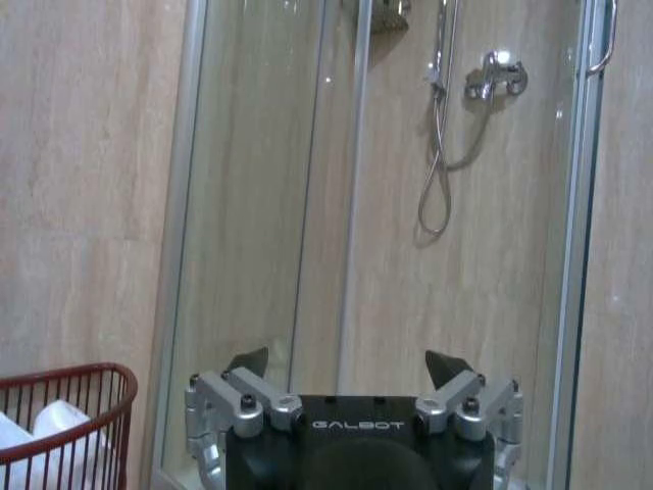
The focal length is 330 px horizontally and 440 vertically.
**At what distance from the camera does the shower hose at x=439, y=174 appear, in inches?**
It's 52.5 in away.

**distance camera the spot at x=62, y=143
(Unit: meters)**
0.627 m, roughly.

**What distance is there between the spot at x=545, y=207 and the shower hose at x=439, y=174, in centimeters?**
My estimate is 38.0 cm.

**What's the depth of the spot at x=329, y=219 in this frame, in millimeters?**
I'd estimate 1404 mm.

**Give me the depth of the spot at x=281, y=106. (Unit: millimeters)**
Estimated at 929 mm.

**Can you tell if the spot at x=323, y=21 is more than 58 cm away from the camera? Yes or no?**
yes

